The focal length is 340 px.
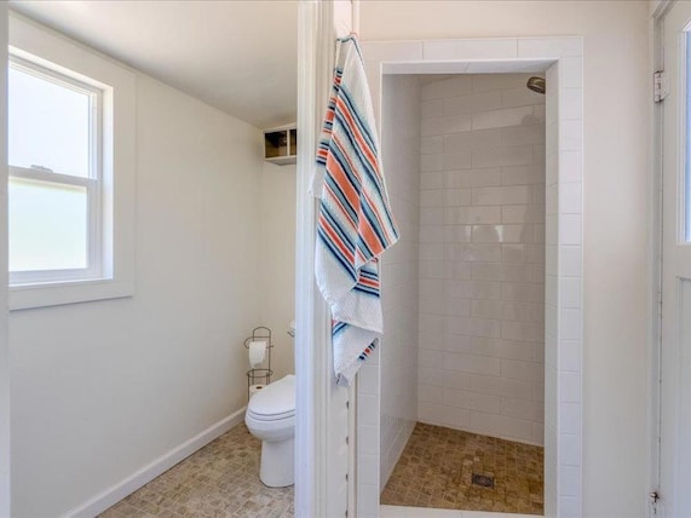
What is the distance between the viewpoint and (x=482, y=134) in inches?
87.7

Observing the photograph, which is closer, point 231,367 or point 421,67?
point 421,67

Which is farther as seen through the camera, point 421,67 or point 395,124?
point 395,124

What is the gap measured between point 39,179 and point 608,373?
245cm

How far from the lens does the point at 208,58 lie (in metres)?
1.72

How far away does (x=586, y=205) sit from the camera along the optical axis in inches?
48.3

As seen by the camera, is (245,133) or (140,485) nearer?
(140,485)

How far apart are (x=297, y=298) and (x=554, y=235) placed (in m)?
0.99

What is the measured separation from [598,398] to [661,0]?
4.59 feet

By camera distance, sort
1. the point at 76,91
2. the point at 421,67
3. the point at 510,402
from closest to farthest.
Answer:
the point at 421,67, the point at 76,91, the point at 510,402

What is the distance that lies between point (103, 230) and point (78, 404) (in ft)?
2.70

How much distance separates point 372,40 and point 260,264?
1795mm

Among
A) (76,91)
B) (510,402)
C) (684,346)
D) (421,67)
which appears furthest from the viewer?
(510,402)

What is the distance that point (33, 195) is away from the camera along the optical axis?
150 centimetres

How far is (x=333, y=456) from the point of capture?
44.4 inches

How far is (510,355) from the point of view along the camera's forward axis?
2.18 m

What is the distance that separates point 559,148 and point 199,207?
1.98 m

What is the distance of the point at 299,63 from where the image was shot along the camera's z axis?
1.07 metres

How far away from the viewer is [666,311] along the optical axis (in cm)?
112

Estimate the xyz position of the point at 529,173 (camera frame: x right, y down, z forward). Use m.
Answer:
(1.17, -0.54, 2.10)

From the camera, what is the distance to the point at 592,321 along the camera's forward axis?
1226 mm

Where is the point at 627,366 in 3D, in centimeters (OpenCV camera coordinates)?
(104, 39, 121)

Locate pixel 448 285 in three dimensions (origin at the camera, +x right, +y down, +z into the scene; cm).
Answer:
(72, 18, 233)
